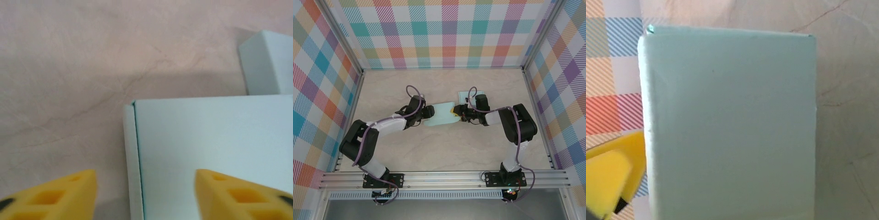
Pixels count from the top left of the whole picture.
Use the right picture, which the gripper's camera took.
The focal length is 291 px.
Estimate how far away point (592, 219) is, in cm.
16.5
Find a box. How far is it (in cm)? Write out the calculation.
Location: (728, 127)
Opposite edges: (647, 168), (815, 168)
Span in the image = 815 - 647 = 168 px
Physical span ~ 4.2 cm
Depth = focal length * physical span / span in the image = 291 * 4.2 / 168 = 7.3 cm
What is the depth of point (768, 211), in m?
0.074
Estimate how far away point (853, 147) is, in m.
0.112
